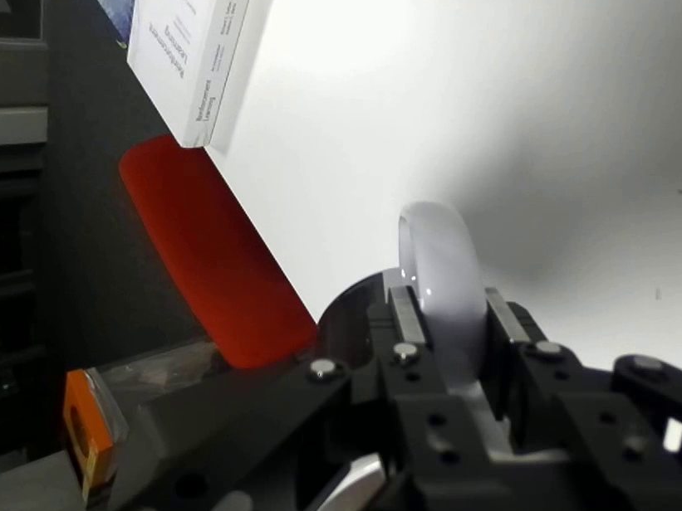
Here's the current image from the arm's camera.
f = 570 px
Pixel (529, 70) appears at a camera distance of 38 cm.
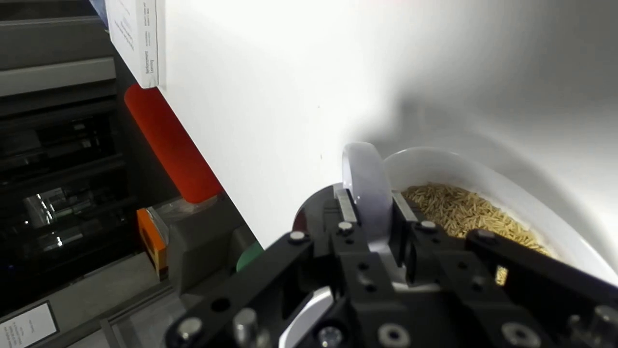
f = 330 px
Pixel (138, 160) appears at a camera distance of 456 cm.
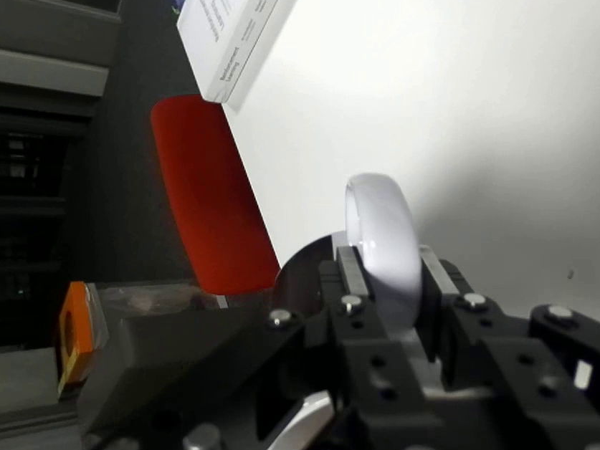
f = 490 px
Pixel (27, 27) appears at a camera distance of 368 cm.
